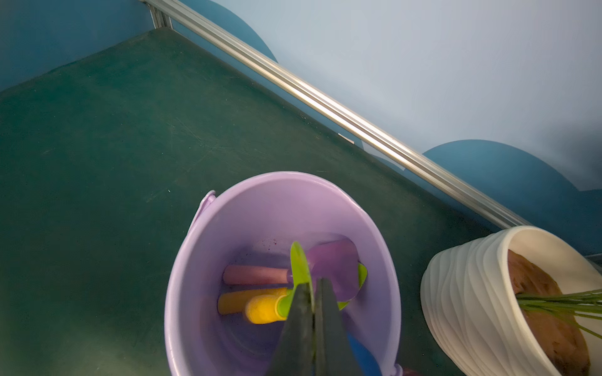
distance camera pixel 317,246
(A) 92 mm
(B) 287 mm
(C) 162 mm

B

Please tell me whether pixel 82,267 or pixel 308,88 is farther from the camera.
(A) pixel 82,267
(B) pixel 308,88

B

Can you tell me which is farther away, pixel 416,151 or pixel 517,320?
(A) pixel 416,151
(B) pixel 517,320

A

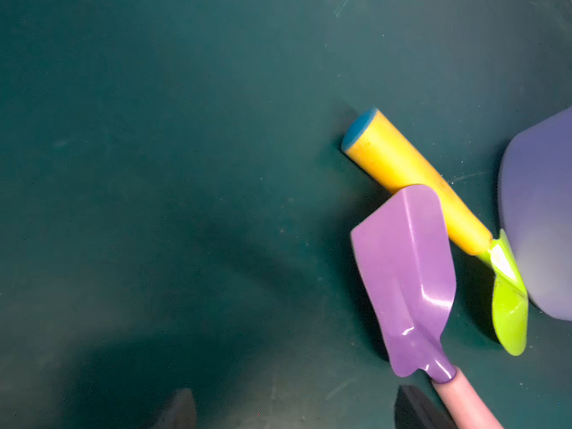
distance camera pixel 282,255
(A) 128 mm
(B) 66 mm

A

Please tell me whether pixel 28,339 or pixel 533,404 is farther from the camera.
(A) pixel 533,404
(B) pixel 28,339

A

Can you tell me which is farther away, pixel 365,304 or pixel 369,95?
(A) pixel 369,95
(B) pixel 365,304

A

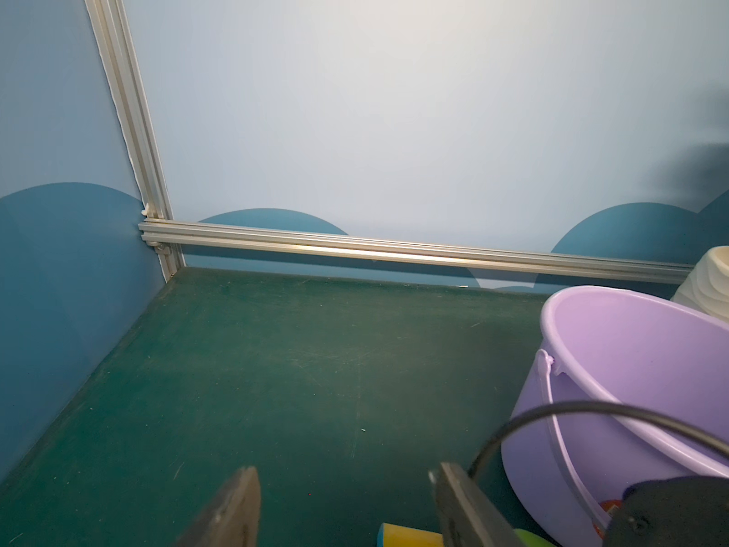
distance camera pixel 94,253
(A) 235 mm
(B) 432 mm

B

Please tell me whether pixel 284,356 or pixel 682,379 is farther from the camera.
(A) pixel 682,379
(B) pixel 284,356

B

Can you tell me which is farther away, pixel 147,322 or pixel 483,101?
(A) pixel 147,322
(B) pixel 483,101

B

